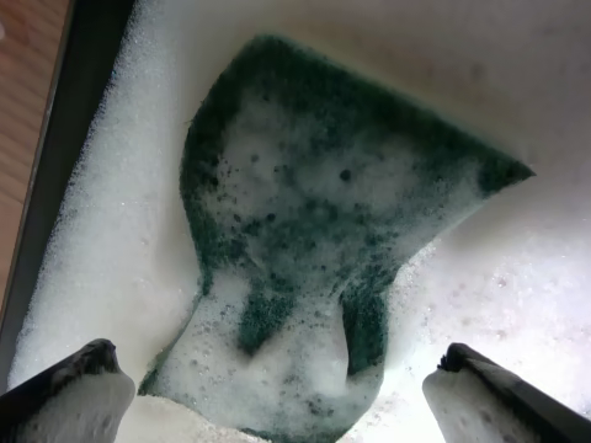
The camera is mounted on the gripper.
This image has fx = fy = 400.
Could you estimate how far point <308, 377> is from the camera in millimeters?
Answer: 135
Point <294, 340> and point <307, 33>: which one is nearer to the camera?
Answer: point <307, 33>
Find the distance between the sponge at <324, 211> and the camera. Use millimeters.
Answer: 108
If you measured straight from the sponge at <324, 211> to point <294, 340> with a ruler, what would you get in millimeters?
Answer: 47
Depth-wise, point <255, 204> or point <40, 191>: which comes first?
Answer: point <255, 204>
Please report the distance between the lens and point <132, 293>. Use millimeters.
Answer: 145
What is the direct line distance between point <255, 204> and point <40, 191> in millimeters?
Answer: 81
Looking at this photo, what's the depth of point <59, 183> in millimeters?
Answer: 131
